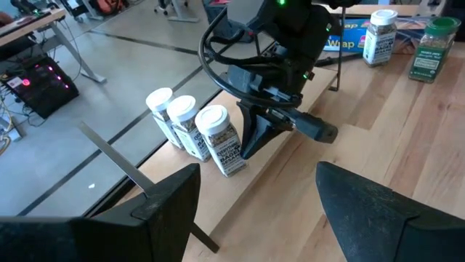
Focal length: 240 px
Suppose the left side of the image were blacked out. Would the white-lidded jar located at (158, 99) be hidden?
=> Yes.
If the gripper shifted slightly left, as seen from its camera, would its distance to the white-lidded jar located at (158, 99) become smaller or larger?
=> Smaller.
